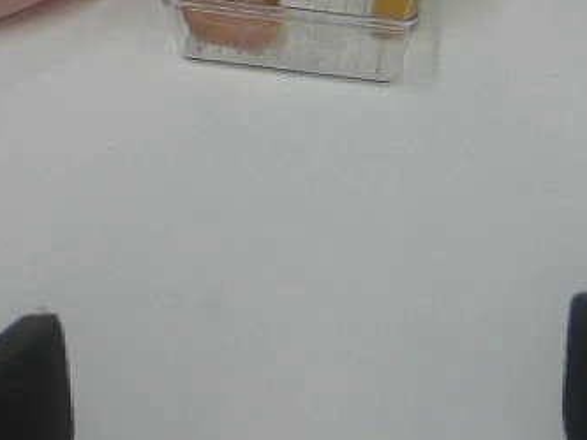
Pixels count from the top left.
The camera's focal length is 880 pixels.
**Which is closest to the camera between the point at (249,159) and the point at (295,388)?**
The point at (295,388)

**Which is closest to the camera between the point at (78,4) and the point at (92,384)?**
The point at (92,384)

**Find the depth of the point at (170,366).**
37.1 centimetres

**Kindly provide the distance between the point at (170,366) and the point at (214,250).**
5.7 centimetres

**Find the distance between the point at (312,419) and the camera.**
36.0 centimetres

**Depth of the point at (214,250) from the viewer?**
40.2 centimetres

